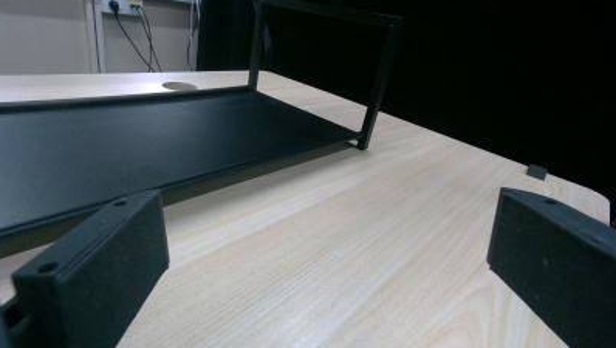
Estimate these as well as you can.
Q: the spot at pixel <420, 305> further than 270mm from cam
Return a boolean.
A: false
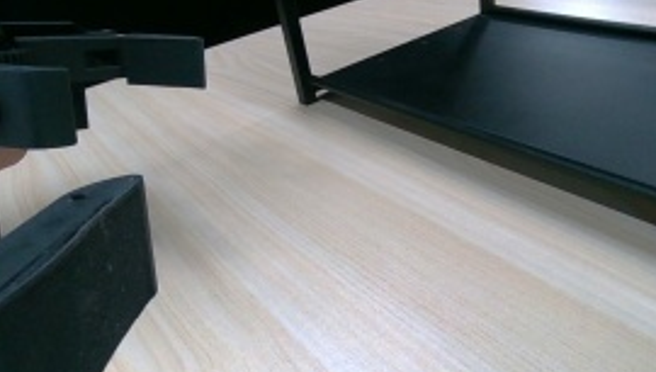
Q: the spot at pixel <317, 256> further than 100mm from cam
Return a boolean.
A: true
